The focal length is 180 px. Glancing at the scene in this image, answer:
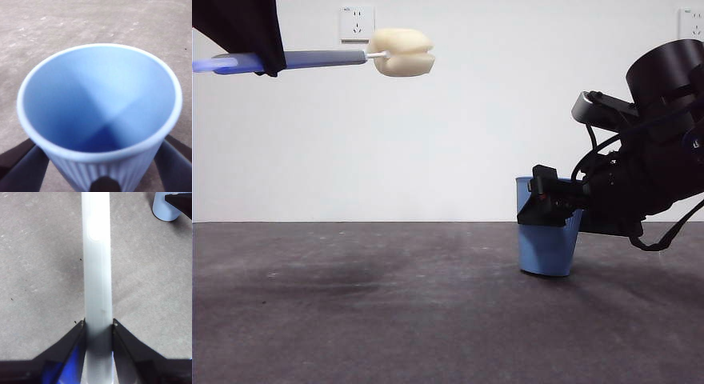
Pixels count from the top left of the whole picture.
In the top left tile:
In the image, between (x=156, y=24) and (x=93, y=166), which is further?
(x=156, y=24)

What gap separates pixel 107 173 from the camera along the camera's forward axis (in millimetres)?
70

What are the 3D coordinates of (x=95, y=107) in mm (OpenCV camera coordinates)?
(0, 8, 135)

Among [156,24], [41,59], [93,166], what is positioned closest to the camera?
[93,166]

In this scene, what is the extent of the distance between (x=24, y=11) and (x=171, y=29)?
441mm

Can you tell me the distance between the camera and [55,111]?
113 millimetres

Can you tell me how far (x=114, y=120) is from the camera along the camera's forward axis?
0.14 m

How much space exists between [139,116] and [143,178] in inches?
2.77

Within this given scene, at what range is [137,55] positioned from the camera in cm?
10.2

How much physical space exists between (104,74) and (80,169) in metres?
0.07

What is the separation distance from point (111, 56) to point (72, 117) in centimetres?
5.1

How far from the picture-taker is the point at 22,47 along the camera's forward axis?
380mm

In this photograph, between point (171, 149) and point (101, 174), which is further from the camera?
point (171, 149)

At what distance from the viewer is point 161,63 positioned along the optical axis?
9.0 cm

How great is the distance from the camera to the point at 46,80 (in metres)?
0.10

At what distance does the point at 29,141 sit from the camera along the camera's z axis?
103mm

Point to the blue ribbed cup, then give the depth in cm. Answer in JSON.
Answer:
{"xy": [99, 100], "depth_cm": 13.2}

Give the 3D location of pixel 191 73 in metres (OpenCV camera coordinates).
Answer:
(0.130, -0.030, 0.241)
